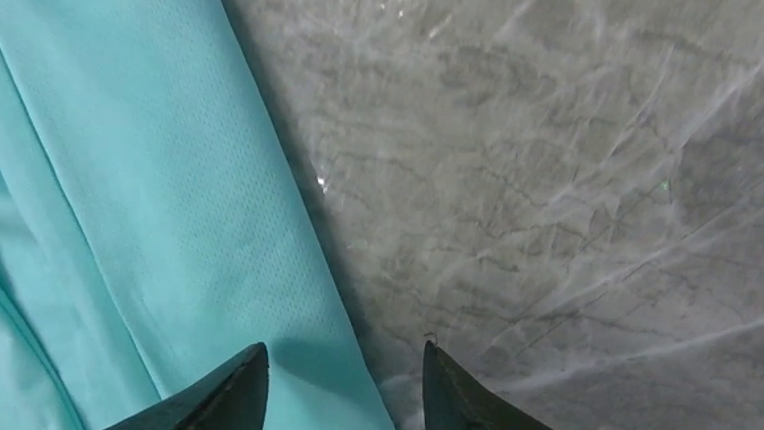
the cloth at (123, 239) left/right of gripper - Left
the cloth depth along approach from the fingertips - 3.4 cm
